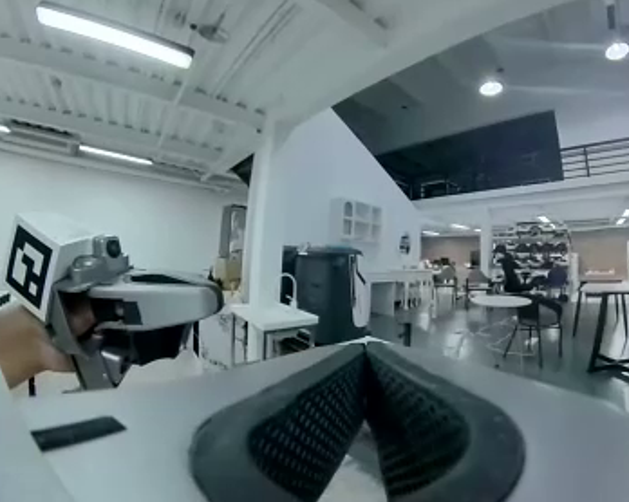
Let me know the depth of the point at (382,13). Approx. 139 cm.
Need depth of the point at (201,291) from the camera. Approx. 22 cm.
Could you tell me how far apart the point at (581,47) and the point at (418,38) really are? Approx. 668 cm.
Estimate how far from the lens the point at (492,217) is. Approx. 639 cm.
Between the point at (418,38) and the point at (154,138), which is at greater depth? The point at (154,138).
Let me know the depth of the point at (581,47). Approx. 331 cm.
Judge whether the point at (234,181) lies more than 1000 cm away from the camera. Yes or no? No.
